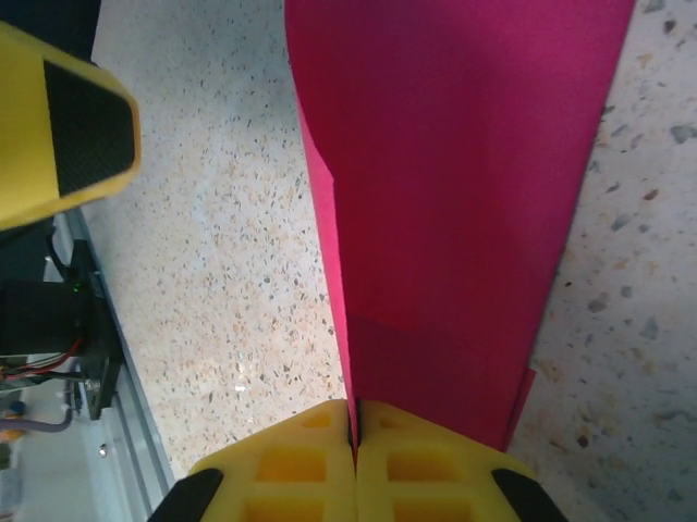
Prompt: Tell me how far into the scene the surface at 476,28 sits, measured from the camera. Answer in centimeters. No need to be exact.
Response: 10 cm

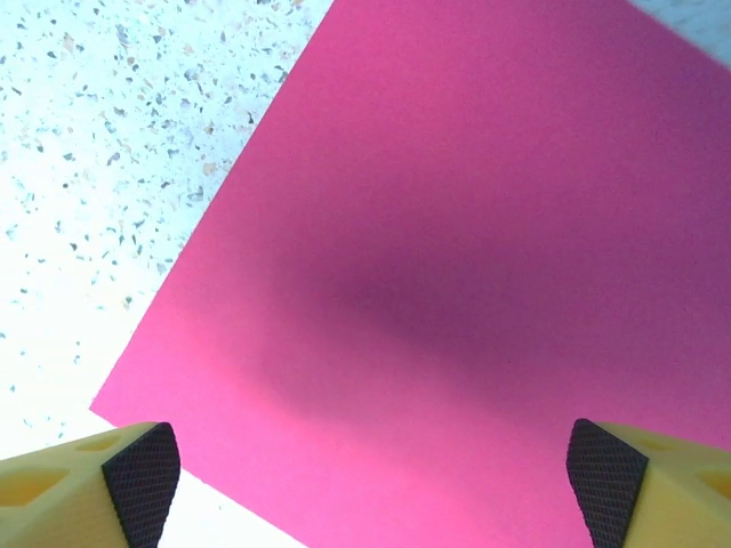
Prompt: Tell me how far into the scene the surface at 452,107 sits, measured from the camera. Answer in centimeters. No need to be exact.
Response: 13 cm

